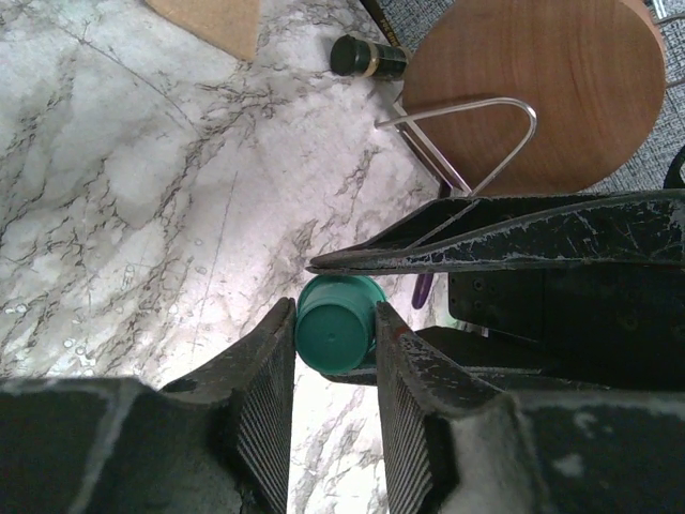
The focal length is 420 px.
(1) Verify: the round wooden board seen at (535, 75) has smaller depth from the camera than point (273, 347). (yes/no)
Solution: No
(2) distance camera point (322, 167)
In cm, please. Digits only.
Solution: 42.6
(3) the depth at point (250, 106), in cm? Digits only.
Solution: 38.6
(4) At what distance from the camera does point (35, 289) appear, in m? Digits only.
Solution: 0.251
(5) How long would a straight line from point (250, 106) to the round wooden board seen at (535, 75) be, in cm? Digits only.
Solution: 27.2
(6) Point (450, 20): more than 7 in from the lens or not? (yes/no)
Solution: Yes
